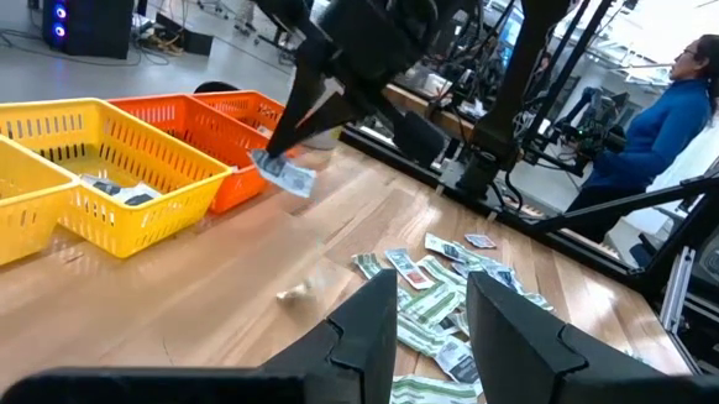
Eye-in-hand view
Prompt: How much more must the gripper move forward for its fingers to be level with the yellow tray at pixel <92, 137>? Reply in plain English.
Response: The gripper's remaining advance to be level with the yellow tray at pixel <92, 137> is 28.1 centimetres.

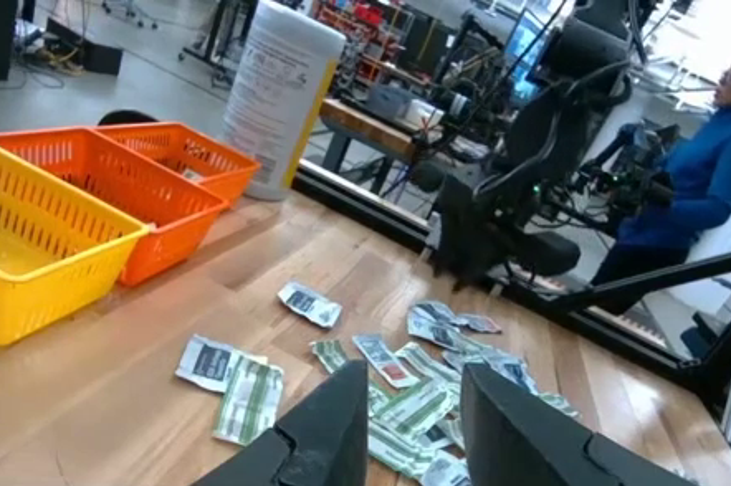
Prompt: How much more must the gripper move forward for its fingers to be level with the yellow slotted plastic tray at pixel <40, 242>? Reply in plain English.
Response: The gripper's remaining advance to be level with the yellow slotted plastic tray at pixel <40, 242> is 27.4 centimetres.

